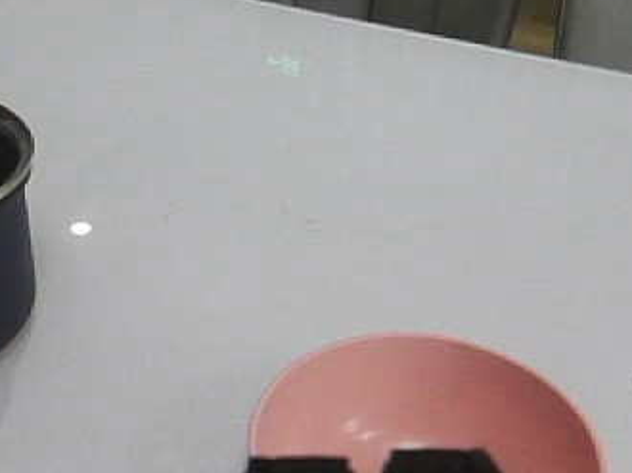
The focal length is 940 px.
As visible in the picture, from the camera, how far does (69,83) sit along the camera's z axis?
2.522 feet

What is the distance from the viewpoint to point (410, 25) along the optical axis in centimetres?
140.5

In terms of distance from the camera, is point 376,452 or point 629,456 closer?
point 376,452

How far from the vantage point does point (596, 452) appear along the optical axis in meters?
0.351

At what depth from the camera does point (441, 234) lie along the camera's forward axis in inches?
23.46

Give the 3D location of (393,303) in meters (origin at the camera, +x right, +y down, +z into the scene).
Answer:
(0.044, 0.038, 0.526)

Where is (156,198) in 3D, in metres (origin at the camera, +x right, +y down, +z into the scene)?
(-0.103, -0.025, 0.614)

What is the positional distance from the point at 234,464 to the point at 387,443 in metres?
0.068

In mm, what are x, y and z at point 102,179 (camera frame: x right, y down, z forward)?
(-141, -38, 630)

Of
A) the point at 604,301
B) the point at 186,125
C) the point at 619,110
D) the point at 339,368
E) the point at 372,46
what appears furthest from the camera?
the point at 372,46

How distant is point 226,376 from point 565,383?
17.1 cm

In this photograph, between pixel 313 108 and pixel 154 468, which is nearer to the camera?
pixel 154 468

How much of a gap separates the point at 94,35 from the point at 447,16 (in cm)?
63.1

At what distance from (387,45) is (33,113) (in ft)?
1.123

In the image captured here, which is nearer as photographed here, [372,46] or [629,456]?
[629,456]

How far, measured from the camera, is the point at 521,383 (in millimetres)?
388

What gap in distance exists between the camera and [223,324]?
19.70 inches

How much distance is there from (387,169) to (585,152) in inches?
6.27

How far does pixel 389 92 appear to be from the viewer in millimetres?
793

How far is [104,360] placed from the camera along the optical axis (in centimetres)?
46.9

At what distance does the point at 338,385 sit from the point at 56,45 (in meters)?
0.547

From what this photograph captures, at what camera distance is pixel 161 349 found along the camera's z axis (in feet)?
1.570

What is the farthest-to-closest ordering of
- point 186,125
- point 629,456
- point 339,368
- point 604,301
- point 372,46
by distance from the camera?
point 372,46
point 186,125
point 604,301
point 629,456
point 339,368
